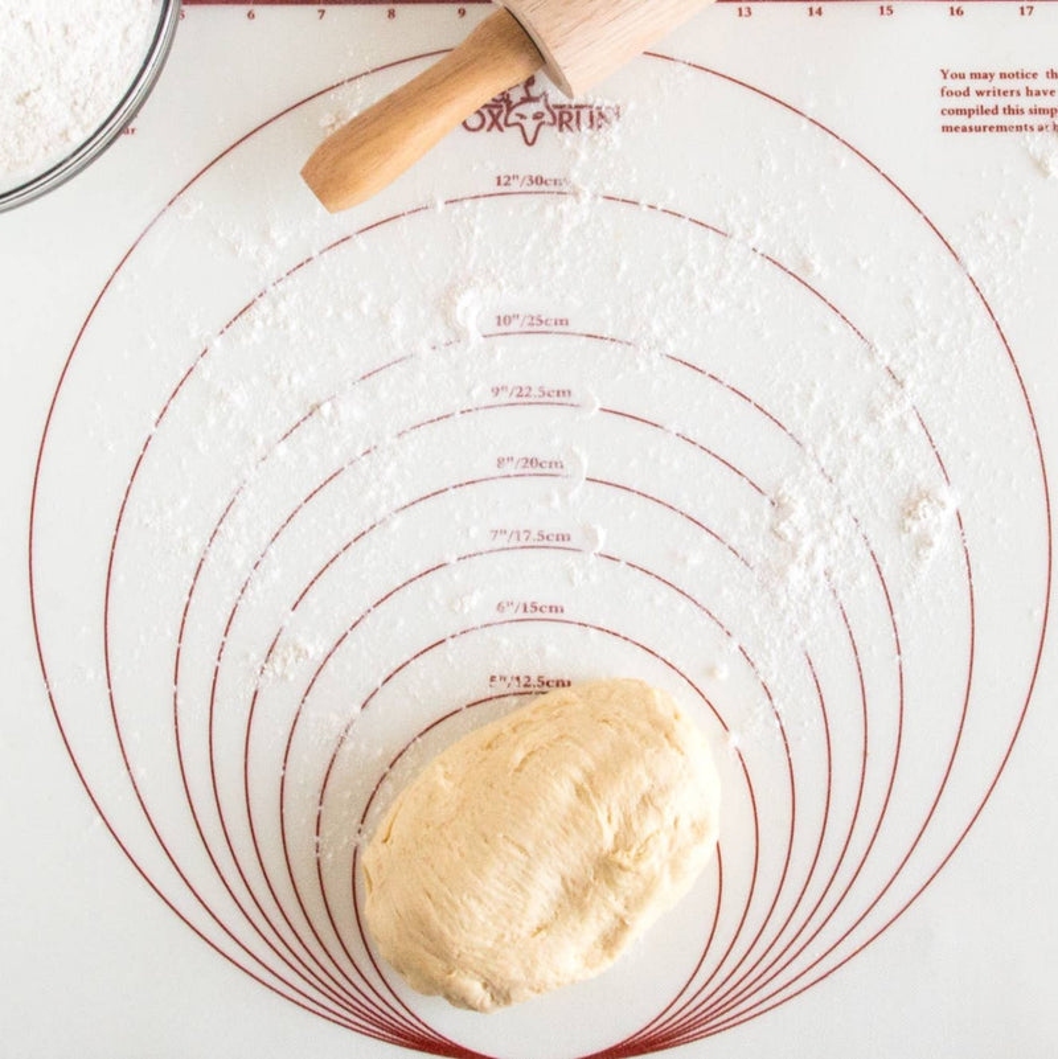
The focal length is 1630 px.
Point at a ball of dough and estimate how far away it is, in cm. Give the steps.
Location: (542, 844)
Edges: (386, 957), (698, 730)
Span in pixels = √((698 - 386)² + (957 - 730)²) = 386 px
Real span ≈ 13.6 cm
Distance = focal length × real span / span in pixels = 1630 × 13.6 / 386 = 57.4 cm
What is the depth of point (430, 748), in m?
0.618
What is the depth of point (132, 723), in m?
0.619
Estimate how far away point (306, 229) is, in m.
0.611
